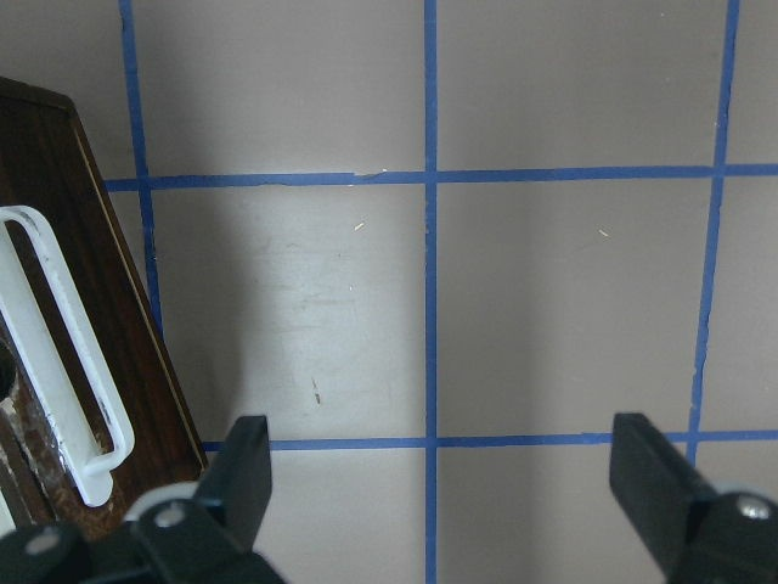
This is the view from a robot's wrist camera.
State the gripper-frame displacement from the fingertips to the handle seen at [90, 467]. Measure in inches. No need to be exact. Left 8 in, down 4 in and forward 6 in.
